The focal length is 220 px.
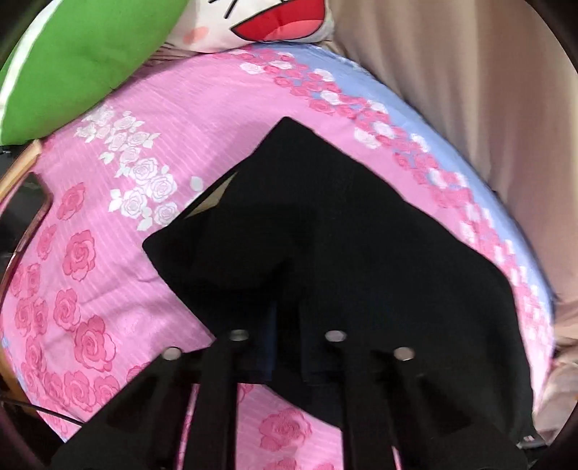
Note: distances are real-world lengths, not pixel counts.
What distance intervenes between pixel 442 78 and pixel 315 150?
0.324 m

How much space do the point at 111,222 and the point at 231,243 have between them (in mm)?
103

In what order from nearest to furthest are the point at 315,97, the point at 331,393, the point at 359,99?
the point at 331,393, the point at 315,97, the point at 359,99

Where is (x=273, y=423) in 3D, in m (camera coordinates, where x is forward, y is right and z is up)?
(0.110, -0.010, -0.127)

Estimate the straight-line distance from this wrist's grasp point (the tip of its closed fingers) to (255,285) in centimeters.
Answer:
2.0

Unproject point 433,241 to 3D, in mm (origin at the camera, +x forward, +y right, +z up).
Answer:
(191, 148, -6)

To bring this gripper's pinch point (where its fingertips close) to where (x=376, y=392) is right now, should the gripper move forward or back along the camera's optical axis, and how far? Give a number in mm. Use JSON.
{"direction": "back", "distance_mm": 82}

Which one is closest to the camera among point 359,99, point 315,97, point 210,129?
point 210,129

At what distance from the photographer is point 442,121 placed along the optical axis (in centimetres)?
31.5

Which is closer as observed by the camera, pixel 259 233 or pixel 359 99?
pixel 259 233

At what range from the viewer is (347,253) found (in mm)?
157

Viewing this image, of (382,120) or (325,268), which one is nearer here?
(325,268)

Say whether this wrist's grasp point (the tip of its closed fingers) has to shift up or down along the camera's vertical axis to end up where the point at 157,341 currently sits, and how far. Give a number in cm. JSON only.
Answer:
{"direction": "down", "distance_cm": 3.4}

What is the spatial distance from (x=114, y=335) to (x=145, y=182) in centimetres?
12.2

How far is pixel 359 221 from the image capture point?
0.561ft

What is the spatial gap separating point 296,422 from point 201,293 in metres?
0.112

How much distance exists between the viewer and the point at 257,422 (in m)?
0.108

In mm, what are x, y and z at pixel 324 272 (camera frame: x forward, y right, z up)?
(146, 24, -25)

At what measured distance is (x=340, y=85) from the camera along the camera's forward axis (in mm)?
308

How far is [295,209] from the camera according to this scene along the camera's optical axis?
0.155 m

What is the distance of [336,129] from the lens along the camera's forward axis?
0.245 metres

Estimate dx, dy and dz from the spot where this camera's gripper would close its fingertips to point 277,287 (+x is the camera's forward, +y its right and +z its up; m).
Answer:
(0.004, -0.006, 0.003)

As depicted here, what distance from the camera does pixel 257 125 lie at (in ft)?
0.696

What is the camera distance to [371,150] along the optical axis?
247 mm

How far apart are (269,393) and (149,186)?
0.588ft

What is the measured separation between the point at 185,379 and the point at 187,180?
14.9cm

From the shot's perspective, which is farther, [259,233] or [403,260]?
[403,260]
